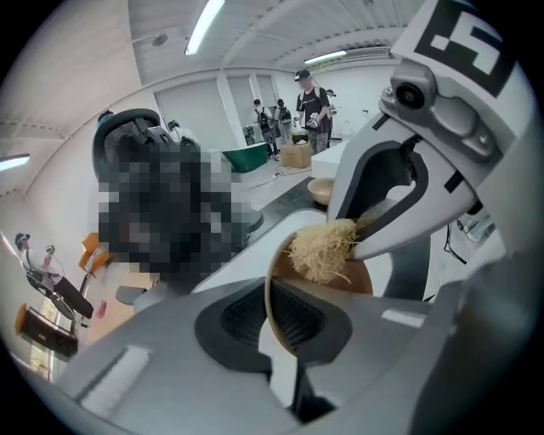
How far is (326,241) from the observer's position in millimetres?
82

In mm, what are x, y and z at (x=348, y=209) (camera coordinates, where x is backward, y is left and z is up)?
(-90, -62, 5)

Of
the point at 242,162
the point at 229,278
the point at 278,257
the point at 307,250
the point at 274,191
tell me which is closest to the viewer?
the point at 307,250

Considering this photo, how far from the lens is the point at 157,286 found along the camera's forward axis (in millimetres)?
283

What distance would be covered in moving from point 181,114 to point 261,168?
235.3 centimetres

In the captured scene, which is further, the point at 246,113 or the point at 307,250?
the point at 246,113

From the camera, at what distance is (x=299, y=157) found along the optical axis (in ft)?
7.763

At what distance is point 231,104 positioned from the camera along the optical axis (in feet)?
8.708

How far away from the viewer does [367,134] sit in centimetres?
7.4

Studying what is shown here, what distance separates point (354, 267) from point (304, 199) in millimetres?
330

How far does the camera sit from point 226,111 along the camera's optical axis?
2.724m

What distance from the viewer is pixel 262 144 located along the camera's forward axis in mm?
3017

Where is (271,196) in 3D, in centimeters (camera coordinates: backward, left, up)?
(-208.2, -4.2, 30.8)

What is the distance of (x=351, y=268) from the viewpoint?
13.2 cm

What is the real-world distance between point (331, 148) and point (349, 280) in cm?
187.1

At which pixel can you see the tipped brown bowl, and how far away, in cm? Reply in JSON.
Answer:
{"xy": [361, 279], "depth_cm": 12.4}

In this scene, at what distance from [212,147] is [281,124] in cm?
196.7

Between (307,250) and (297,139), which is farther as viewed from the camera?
(297,139)
